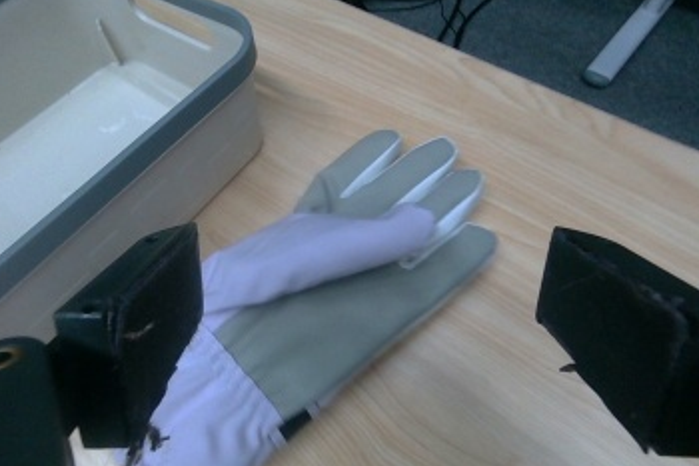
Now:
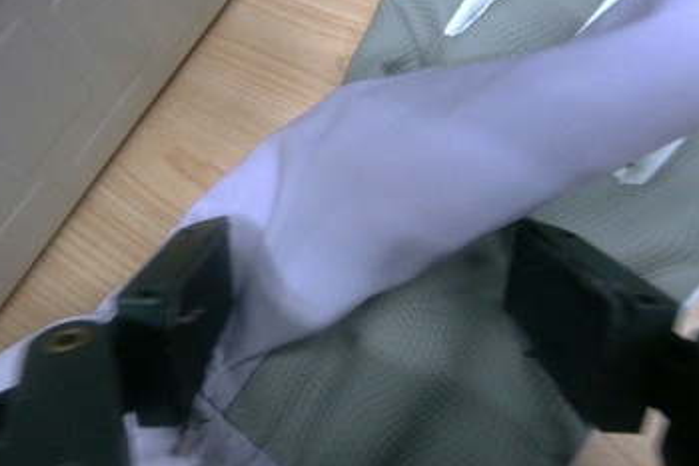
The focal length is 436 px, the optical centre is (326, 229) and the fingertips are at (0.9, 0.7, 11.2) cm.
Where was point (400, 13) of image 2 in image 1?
[323, 183]
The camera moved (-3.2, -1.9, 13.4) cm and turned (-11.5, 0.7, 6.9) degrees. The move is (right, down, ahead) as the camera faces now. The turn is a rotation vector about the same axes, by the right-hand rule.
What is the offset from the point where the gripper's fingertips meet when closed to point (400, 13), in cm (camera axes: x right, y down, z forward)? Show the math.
Same point in image 1: (323, 183)
Lens distortion: small
With the camera's turn undone = (323, 183) rotated by (11.5, -0.7, -6.9) degrees = (306, 93)
Parallax in x = 306 - 400 = -94 px
Pixels from centre = 306 - 326 = -20 px
Depth = (focal length * move right - pixels from centre * move ahead) / parallax = (436 * (-3.2) - (-20) * 13.4) / (-94) = (-1395.2 - (-268)) / (-94) = -1127.2 / (-94) = 12.0 cm
Right of the camera = (x - centre x) * depth / focal length = (400 - 326) * 12.0 / 436 = 2.0 cm
Down from the camera = (y - centre y) * depth / focal length = (13 - 229) * 12.0 / 436 = -5.9 cm
From the fingertips = (right, down, depth) - fingertips = (2.0, -5.9, 12.0) - (0.9, 0.7, 11.2) = (1.1, -6.6, 0.8) cm
Would closing now pinch that exact spot? no
